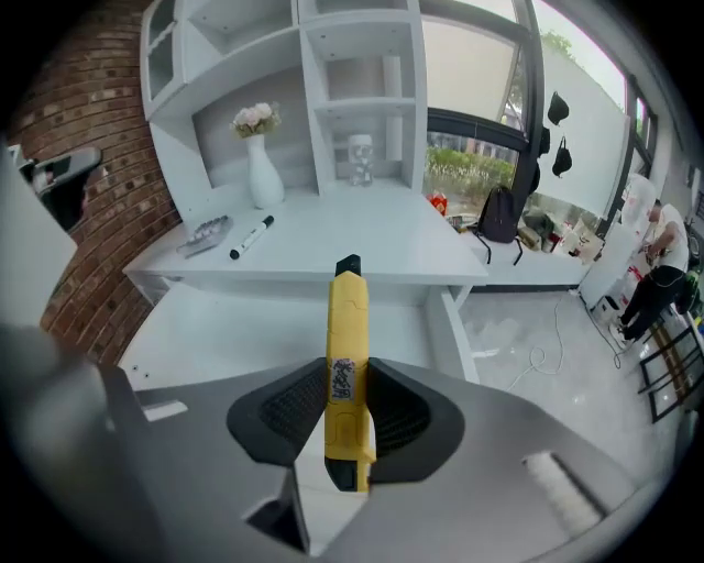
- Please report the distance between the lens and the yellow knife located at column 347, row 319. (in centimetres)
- 10.9 cm.
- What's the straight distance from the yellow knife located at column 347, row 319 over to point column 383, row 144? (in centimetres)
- Approximately 78.6 cm.
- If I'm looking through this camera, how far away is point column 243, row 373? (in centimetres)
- The camera is 22.5 cm from point column 243, row 373.
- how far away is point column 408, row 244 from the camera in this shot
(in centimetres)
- The depth is 22.3 cm.
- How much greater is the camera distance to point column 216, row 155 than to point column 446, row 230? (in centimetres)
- My estimate is 35.5 cm.
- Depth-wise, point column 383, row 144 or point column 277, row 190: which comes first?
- Point column 277, row 190 is closest.
